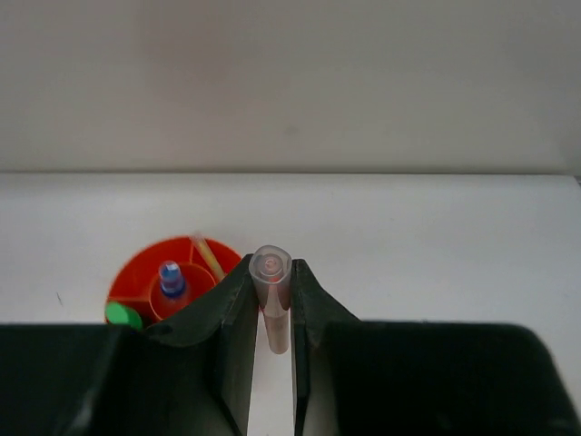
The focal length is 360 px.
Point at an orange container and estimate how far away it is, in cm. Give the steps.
Pixel: (133, 290)
Endpoints: (124, 303), (199, 254)
Apparent size = √((199 - 124)² + (303 - 254)²) = 90 px
Actual size ≈ 8.9 cm
Distance from the camera = focal length · actual size / apparent size = 360 · 8.9 / 90 = 35.6 cm
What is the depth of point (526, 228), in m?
0.632
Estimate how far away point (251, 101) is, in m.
0.455
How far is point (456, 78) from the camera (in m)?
0.472
